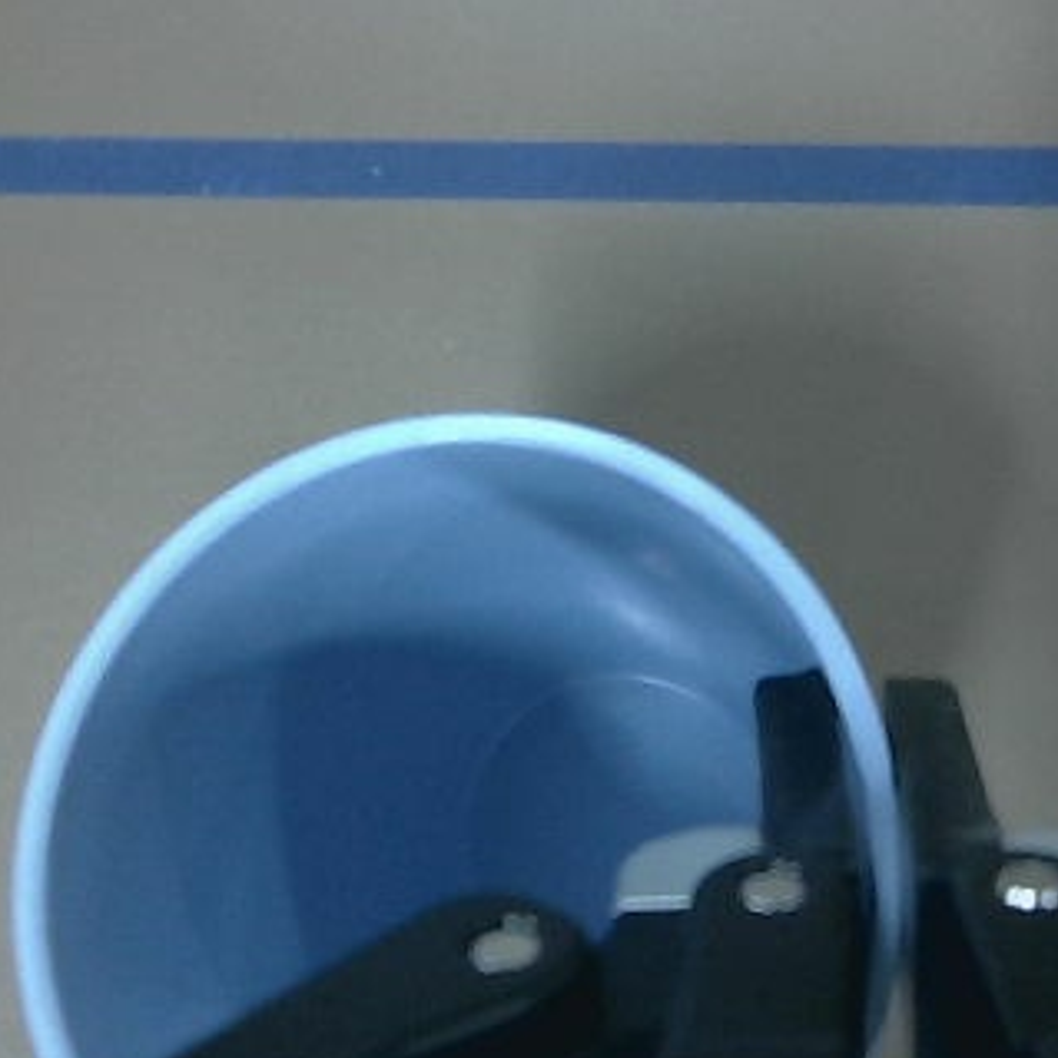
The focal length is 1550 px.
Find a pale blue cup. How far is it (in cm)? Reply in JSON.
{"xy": [330, 747], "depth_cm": 18.8}
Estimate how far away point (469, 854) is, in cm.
21.7
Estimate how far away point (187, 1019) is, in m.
0.157
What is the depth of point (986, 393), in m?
0.249
